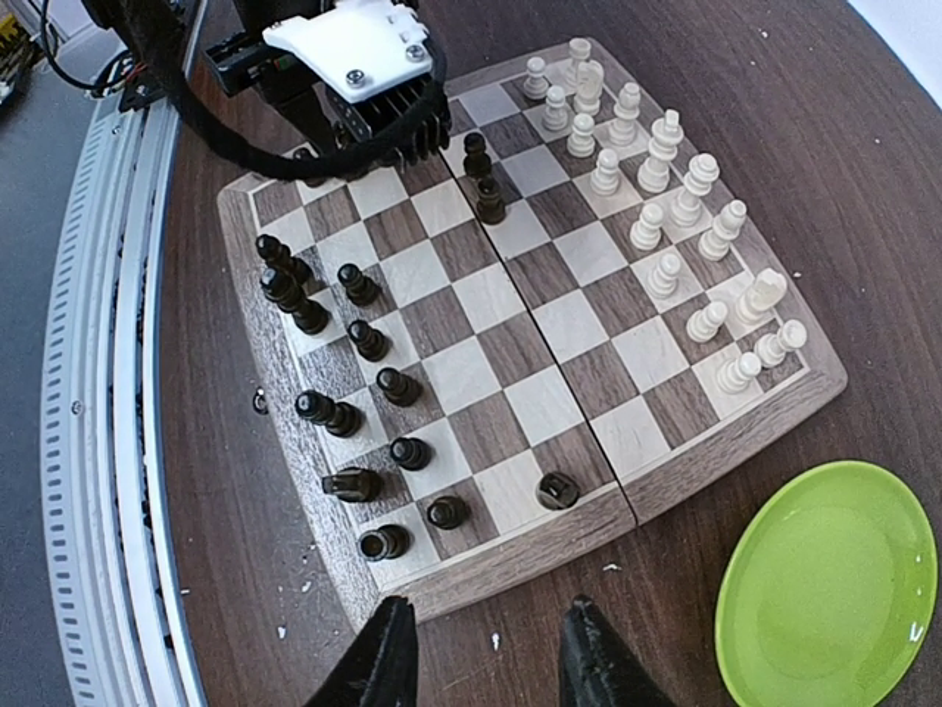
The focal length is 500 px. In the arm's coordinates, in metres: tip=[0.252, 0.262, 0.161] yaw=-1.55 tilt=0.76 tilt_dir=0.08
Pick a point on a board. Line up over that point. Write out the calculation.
Board: pixel (551, 367)
Spot straight below the gripper: (504, 567)
Gap right in the image ≈ 0.025 m
Gap up in the image ≈ 0.092 m
Image right, in the arm's axes = (cos(yaw), sin(yaw)) = (cos(-1.55), sin(-1.55)) = (0.021, -1.000)
Image up, in the arm's axes = (-sin(yaw), cos(yaw)) = (1.000, 0.021)
Move = gap right * image right + gap up * image up = 0.025 * (0.021, -1.000) + 0.092 * (1.000, 0.021) = (0.093, -0.023) m
Target = tip + move = (0.252, 0.262) + (0.093, -0.023) = (0.345, 0.239) m
Distance to move = sqrt(0.093^2 + (-0.023)^2) = 0.096 m
Already lined up (within 0.02 m)? 0.096 >= 0.02, so no
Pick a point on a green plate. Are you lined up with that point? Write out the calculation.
Green plate: pixel (826, 604)
Spot straight below the gripper: (504, 567)
Gap right in the image ≈ 0.176 m
Gap up in the image ≈ -0.045 m
Image right, in the arm's axes = (cos(yaw), sin(yaw)) = (cos(-1.55), sin(-1.55)) = (0.021, -1.000)
Image up, in the arm's axes = (-sin(yaw), cos(yaw)) = (1.000, 0.021)
Move = gap right * image right + gap up * image up = 0.176 * (0.021, -1.000) + (-0.045) * (1.000, 0.021) = (-0.041, -0.177) m
Target = tip + move = (0.252, 0.262) + (-0.041, -0.177) = (0.211, 0.085) m
Distance to move = sqrt((-0.041)^2 + (-0.177)^2) = 0.182 m
Lined up (within 0.02 m)? 0.182 >= 0.02, so no
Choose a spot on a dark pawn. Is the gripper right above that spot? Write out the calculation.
Dark pawn: pixel (371, 345)
Spot straight below the gripper: (504, 567)
Gap right in the image ≈ -0.059 m
Gap up in the image ≈ 0.102 m
Image right, in the arm's axes = (cos(yaw), sin(yaw)) = (cos(-1.55), sin(-1.55)) = (0.021, -1.000)
Image up, in the arm's axes = (-sin(yaw), cos(yaw)) = (1.000, 0.021)
Move = gap right * image right + gap up * image up = -0.059 * (0.021, -1.000) + 0.102 * (1.000, 0.021) = (0.101, 0.061) m
Target = tip + move = (0.252, 0.262) + (0.101, 0.061) = (0.353, 0.323) m
Distance to move = sqrt(0.101^2 + 0.061^2) = 0.118 m
Lined up (within 0.02 m)? 0.118 >= 0.02, so no
